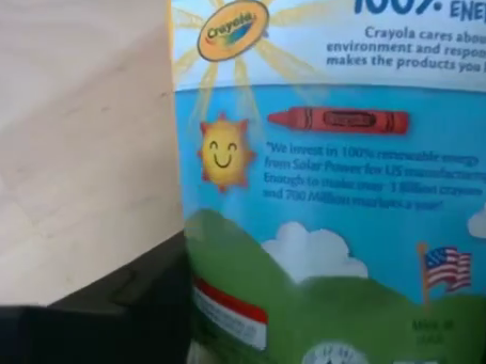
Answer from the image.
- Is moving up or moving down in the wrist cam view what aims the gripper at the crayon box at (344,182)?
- up
